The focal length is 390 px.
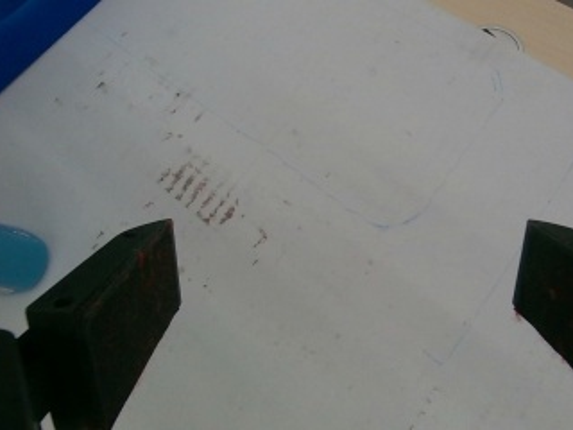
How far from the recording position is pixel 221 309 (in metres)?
0.277

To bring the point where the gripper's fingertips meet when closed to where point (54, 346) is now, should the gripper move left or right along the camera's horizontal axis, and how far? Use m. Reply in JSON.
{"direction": "left", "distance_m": 0.051}

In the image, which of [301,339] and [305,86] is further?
[305,86]

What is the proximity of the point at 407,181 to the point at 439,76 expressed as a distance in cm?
10.1

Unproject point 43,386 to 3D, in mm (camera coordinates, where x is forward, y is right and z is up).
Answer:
(64, -39, -27)

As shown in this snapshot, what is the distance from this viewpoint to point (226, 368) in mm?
264

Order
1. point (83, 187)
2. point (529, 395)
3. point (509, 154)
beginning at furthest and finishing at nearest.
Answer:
point (83, 187)
point (509, 154)
point (529, 395)

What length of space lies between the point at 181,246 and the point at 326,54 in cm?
20.1

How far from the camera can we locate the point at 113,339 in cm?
6.8

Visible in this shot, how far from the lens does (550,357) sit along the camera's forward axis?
0.244m

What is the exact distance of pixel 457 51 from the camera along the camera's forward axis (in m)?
0.323

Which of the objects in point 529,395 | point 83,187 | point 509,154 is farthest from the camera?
point 83,187

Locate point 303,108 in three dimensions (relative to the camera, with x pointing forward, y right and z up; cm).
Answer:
(32.0, 1.5, 8.8)

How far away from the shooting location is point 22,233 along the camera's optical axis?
0.287 metres

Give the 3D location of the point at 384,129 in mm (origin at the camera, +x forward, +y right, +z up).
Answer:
(307, 78, 68)

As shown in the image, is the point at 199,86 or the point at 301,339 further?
the point at 199,86

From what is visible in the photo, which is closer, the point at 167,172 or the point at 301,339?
the point at 301,339

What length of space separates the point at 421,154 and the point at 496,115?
0.071m

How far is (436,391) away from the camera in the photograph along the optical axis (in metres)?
0.246

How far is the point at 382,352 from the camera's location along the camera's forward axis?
0.257m

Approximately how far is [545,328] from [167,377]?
24.4 cm

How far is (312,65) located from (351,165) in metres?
0.100

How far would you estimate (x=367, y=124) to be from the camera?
31.0cm

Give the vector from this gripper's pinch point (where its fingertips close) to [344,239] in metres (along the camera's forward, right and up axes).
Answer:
(0.171, 0.027, -0.011)

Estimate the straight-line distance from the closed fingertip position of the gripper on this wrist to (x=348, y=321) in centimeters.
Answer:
17.0

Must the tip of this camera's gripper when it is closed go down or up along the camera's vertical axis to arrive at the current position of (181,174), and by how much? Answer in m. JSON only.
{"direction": "up", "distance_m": 0.038}

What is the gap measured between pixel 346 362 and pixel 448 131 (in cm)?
19.2
